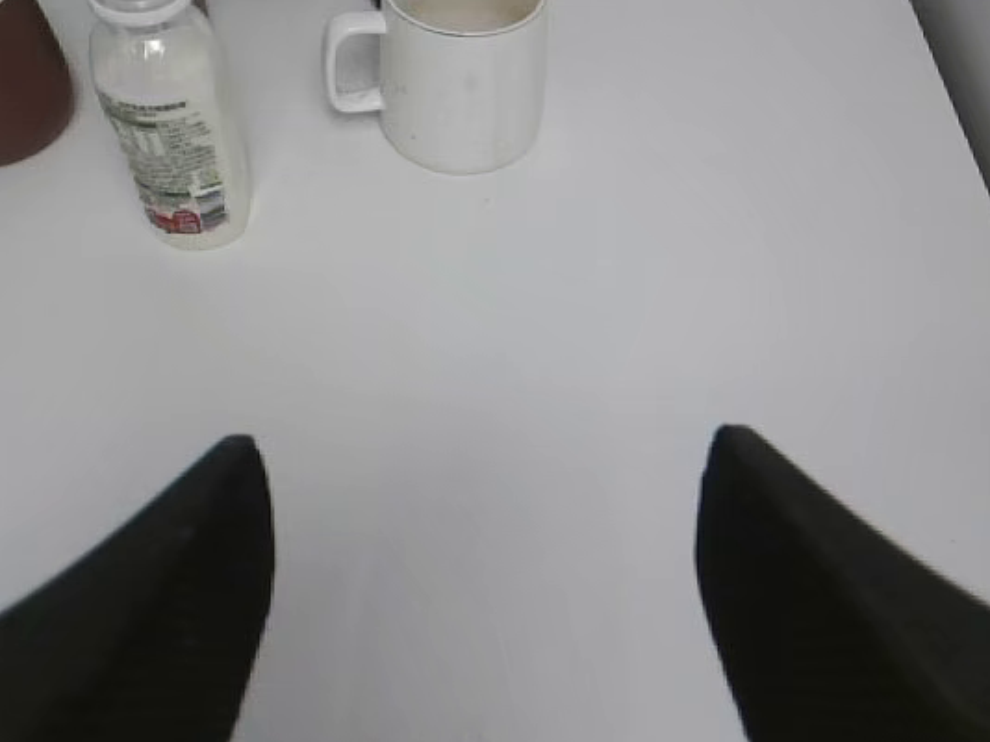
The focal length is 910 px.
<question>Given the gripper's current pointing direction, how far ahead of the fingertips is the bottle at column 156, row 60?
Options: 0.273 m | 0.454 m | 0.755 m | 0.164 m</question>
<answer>0.273 m</answer>
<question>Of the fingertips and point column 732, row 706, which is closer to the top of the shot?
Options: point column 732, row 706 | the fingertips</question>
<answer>the fingertips</answer>
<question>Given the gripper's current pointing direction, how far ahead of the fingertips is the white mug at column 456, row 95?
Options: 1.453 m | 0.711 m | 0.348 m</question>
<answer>0.348 m</answer>
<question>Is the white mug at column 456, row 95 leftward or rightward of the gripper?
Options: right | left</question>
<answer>left</answer>
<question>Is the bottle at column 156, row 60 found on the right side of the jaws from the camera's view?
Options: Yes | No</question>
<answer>No</answer>
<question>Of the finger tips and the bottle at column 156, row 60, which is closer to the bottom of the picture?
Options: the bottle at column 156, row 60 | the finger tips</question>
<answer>the finger tips</answer>
